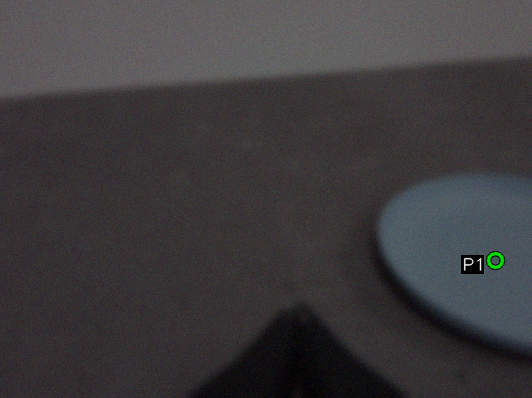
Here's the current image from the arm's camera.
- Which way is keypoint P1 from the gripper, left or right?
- right
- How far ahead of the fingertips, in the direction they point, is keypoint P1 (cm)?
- ~18.4 cm
